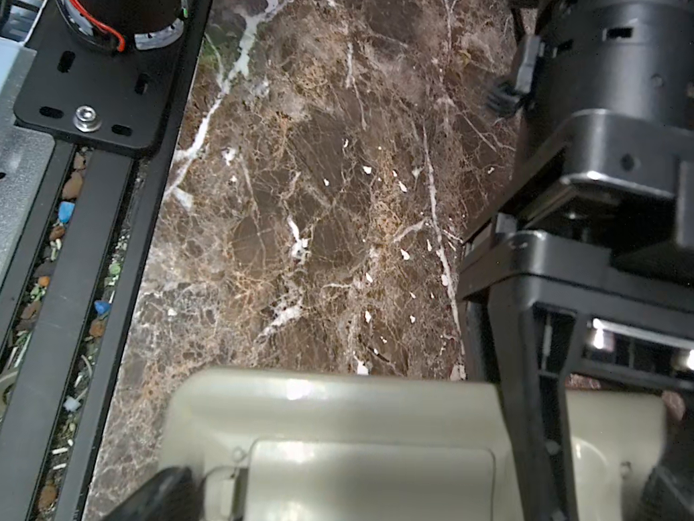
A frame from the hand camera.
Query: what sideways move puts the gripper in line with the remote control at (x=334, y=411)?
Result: 0.017 m to the left
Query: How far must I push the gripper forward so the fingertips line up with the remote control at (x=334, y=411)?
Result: 0.015 m
